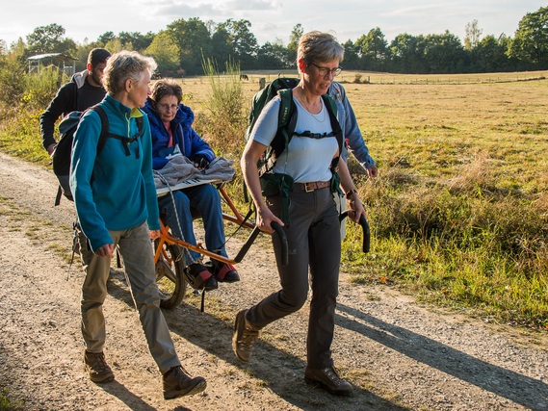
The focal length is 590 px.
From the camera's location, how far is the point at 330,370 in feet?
12.2

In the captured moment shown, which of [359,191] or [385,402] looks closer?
[385,402]

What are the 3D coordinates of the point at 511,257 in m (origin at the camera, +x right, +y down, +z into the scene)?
(2.63, 0.58, 6.53)

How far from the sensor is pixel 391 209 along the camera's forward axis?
7441 mm

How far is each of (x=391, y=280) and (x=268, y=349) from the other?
1970 millimetres

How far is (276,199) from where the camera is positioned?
11.6 ft

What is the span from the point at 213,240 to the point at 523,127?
1519 cm

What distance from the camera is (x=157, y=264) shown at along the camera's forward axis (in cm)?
508

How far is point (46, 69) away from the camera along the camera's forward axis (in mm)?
19105

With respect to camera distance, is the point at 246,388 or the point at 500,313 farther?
the point at 500,313

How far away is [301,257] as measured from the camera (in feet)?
11.6

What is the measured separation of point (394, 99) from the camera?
34.6m

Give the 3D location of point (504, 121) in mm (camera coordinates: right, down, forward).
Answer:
(7591, -2763, 19457)

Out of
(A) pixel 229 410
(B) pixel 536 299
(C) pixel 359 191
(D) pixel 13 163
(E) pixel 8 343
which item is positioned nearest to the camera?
(A) pixel 229 410

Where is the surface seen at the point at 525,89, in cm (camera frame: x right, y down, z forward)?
(1775, -823, 4165)

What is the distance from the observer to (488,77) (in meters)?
63.9

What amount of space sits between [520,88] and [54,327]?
145ft

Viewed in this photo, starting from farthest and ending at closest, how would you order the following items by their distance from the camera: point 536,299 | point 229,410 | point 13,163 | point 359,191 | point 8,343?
point 13,163
point 359,191
point 536,299
point 8,343
point 229,410

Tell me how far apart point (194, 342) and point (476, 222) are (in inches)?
161

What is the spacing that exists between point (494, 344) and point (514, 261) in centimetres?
200

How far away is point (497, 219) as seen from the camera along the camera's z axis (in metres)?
6.97

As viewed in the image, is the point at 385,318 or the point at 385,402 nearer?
the point at 385,402

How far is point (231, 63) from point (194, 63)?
70.6m
